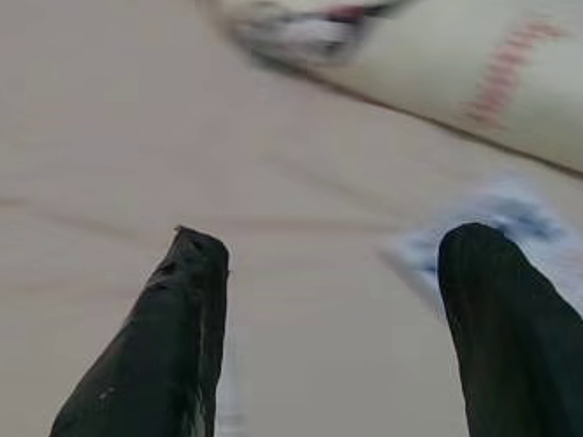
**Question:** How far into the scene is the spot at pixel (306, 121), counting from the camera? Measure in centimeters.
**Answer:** It's 79.0 centimeters away.

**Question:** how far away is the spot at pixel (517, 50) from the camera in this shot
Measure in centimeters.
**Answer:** It's 75.3 centimeters away.

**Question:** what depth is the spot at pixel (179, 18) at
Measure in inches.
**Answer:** Roughly 35.5 inches from the viewpoint.

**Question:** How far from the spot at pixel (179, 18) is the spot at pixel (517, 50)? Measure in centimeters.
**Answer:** ~41.5 centimeters

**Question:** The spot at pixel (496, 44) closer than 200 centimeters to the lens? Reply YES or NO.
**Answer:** YES.

